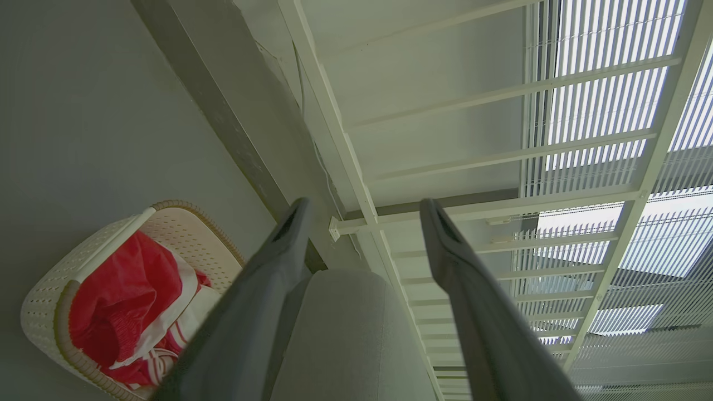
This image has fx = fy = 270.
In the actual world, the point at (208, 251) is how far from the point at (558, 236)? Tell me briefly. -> It comes to 115.6 centimetres.
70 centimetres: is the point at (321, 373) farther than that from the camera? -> no
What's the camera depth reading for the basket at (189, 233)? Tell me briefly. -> Roughly 42.9 centimetres.
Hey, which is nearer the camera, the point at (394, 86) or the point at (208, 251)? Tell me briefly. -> That would be the point at (208, 251).
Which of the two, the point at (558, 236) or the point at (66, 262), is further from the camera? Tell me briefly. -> That would be the point at (558, 236).
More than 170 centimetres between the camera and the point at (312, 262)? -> no
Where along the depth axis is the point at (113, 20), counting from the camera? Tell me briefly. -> Looks like 43.8 centimetres.
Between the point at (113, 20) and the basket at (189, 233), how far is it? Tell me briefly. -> Close to 39.0 centimetres.
